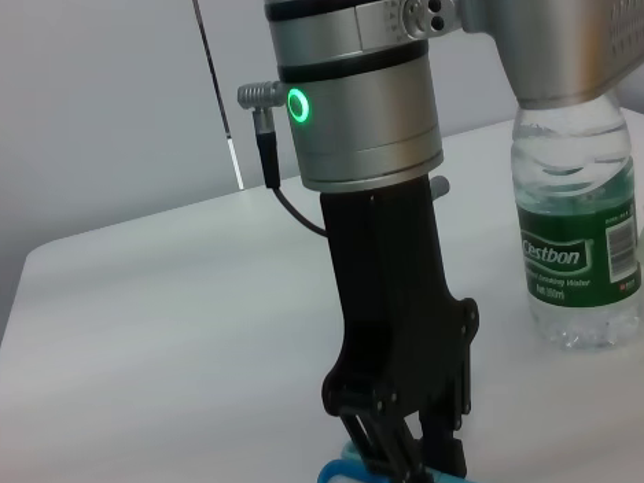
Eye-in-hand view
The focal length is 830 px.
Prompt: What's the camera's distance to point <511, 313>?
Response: Approximately 0.515 meters.

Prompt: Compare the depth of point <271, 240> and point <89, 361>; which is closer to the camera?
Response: Point <89, 361>, it seems.

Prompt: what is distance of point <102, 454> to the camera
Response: Somewhere near 0.462 meters.

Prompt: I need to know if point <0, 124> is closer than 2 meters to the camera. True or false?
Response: true

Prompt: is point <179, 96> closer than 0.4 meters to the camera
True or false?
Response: false

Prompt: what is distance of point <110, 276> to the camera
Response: It's 0.699 meters away.

